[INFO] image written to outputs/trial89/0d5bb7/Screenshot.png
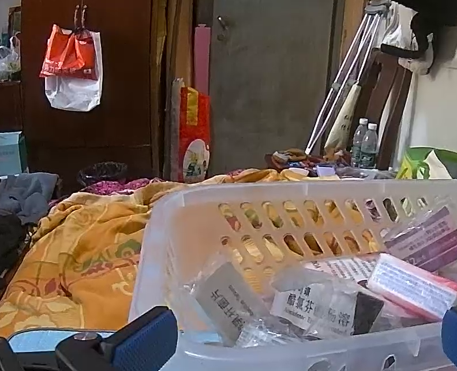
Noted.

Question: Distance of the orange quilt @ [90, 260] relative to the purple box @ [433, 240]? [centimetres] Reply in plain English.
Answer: Straight line: 84.8cm.

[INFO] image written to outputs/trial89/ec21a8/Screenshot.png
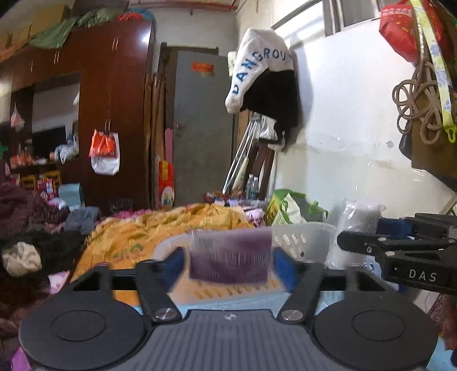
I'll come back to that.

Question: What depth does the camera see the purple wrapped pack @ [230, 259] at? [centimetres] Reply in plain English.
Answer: 13.5cm or so.

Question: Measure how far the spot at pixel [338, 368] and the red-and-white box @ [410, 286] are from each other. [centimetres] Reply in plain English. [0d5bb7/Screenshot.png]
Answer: Somewhere around 12.0cm.

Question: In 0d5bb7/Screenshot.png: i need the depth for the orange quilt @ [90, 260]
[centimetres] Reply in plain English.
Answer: Depth: 97.2cm.

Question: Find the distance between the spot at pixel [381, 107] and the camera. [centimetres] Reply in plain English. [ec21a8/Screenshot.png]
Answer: Approximately 63.2cm.

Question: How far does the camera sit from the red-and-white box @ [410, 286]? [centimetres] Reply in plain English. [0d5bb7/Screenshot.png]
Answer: Roughly 24.8cm from the viewpoint.

